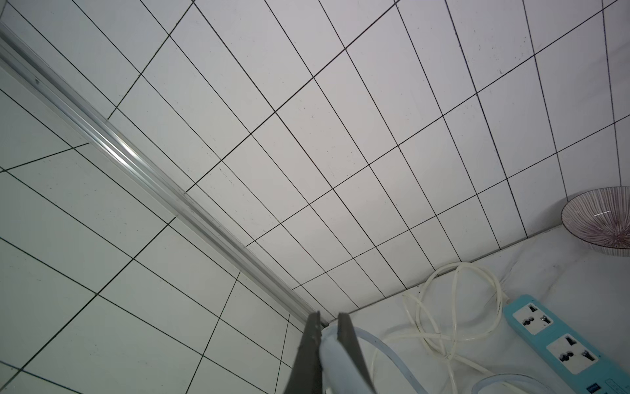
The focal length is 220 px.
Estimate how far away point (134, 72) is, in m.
0.33
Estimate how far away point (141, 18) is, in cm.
29.4
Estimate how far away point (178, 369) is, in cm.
31.2
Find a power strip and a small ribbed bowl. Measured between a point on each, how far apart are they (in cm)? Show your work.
Power strip: pixel (585, 368), depth ≈ 25.4 cm
Small ribbed bowl: pixel (585, 223), depth ≈ 35.8 cm
Offset across the image ≈ 19.0 cm
Depth offset = 35.8 − 25.4 = 10.4 cm
Distance = √(offset across the image² + depth offset²) = √(19.0² + 10.4²) = 21.7 cm
